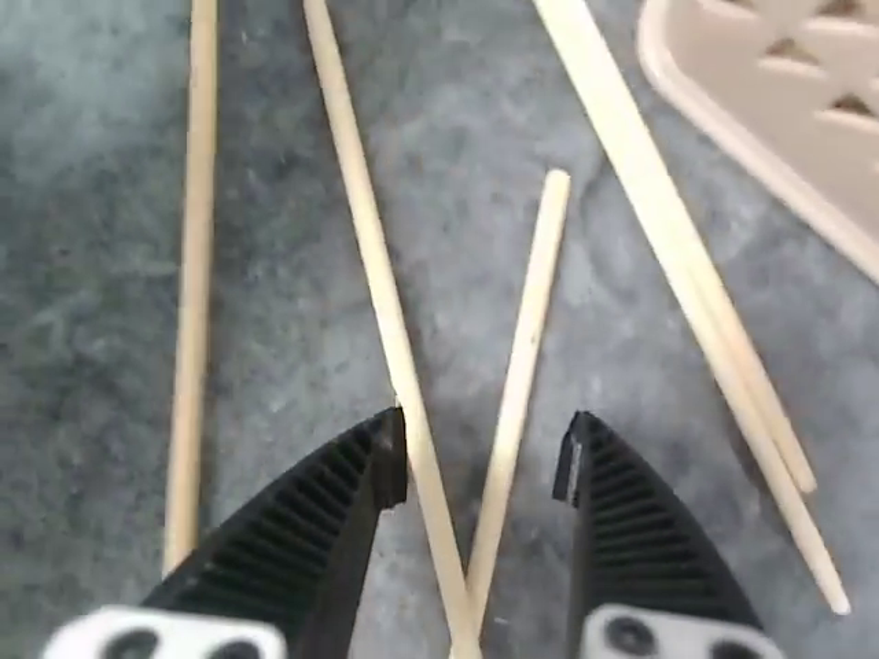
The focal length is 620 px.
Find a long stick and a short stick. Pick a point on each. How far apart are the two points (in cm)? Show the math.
Long stick: pixel (360, 234), depth ~ 14.6 cm
Short stick: pixel (525, 331), depth ~ 14.8 cm
Difference in the image plane ~ 4.5 cm
Depth difference = 14.8 - 14.6 = 0.2 cm
Total distance = sqrt(difference in the image plane**2 + depth difference**2) = sqrt(4.5**2 + 0.2**2) = 4.5 cm
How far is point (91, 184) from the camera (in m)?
0.146
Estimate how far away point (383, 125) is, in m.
0.149
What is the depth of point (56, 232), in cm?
14.6
